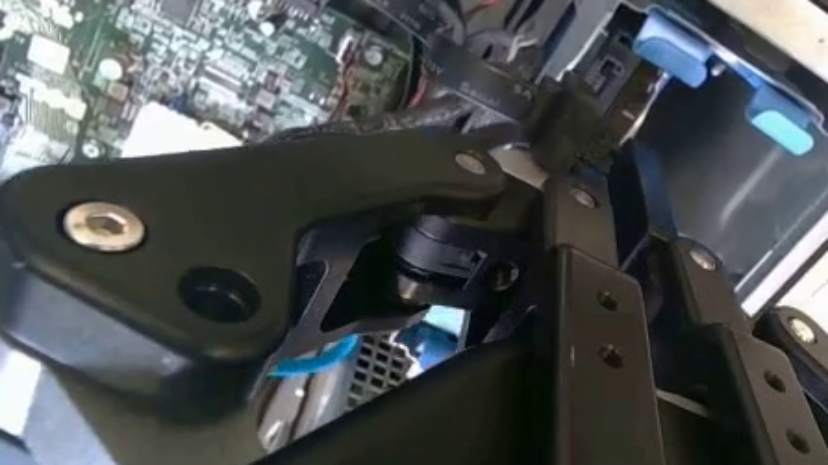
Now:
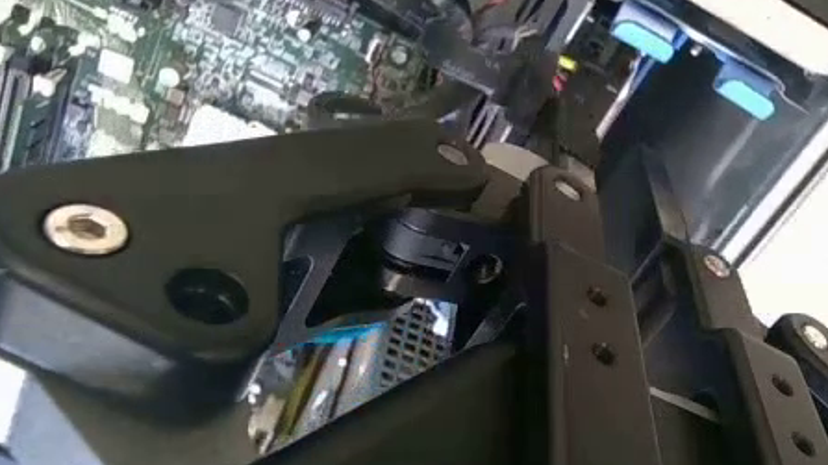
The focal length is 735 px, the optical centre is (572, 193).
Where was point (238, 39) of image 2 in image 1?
[191, 30]
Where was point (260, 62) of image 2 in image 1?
[216, 56]
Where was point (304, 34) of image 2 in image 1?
[267, 27]
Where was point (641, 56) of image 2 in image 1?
[664, 78]
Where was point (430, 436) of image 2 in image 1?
on the gripper
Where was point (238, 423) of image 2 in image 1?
on the gripper
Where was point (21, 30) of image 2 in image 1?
out of view
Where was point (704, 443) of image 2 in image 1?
on the gripper
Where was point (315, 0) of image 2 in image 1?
out of view
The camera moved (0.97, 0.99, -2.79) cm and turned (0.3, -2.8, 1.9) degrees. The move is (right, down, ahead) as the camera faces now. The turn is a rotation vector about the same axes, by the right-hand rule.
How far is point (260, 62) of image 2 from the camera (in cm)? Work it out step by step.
In image 1: (216, 56)
Lens distortion: small
With the camera's turn undone = (216, 56) rotated by (-0.3, 2.8, -1.9) degrees = (256, 74)
Disparity in y = 74 - 62 = 12 px
Pixels from centre = 74 - 193 = -119 px
Depth = (focal length * move down - pixels from centre * move ahead) / disparity = (735 * 0.99 - (-119) * (-2.79)) / 12 = (727.65 - 332.01) / 12 = 395.64 / 12 = 33.0 cm
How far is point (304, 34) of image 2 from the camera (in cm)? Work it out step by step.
In image 1: (267, 27)
Lens distortion: small
With the camera's turn undone = (267, 27) rotated by (-0.3, 2.8, -1.9) degrees = (303, 44)
Disparity in y = 44 - 34 = 10 px
Pixels from centre = 44 - 193 = -149 px
Depth = (focal length * move down - pixels from centre * move ahead) / disparity = (735 * 0.99 - (-149) * (-2.79)) / 10 = (727.65 - 415.71) / 10 = 311.94 / 10 = 31.2 cm
